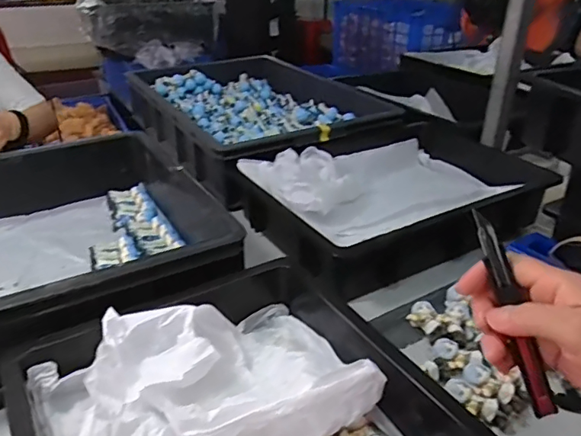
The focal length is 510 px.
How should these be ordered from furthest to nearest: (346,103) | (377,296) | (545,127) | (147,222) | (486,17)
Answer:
(486,17) → (346,103) → (147,222) → (377,296) → (545,127)

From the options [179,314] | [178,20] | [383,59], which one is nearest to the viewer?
[179,314]

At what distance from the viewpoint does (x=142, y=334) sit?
1.506 feet

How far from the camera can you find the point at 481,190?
81.4cm

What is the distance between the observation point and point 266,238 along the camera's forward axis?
30.34 inches

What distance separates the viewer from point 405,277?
665 millimetres

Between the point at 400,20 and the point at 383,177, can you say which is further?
the point at 400,20

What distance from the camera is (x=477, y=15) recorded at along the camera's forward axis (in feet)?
4.609

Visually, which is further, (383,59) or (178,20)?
(383,59)

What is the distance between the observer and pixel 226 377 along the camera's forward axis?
0.490 metres

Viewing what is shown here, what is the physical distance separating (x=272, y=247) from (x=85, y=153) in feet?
1.097

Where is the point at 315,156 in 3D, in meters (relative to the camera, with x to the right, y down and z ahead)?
(0.041, -0.101, 0.830)

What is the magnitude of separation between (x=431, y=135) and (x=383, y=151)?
0.384 feet

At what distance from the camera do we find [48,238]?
0.768 metres

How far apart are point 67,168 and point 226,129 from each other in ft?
1.021

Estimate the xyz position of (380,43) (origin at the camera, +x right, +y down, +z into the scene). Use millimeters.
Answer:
(390, -761, 2199)

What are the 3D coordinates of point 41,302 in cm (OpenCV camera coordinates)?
(-23.7, 8.1, 48.0)

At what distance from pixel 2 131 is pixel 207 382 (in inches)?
29.08

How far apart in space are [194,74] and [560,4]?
965 millimetres

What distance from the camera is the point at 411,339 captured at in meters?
0.597

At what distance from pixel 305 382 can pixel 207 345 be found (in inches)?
3.75

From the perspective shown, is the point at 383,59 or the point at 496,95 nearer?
the point at 496,95

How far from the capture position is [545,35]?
142.1 cm
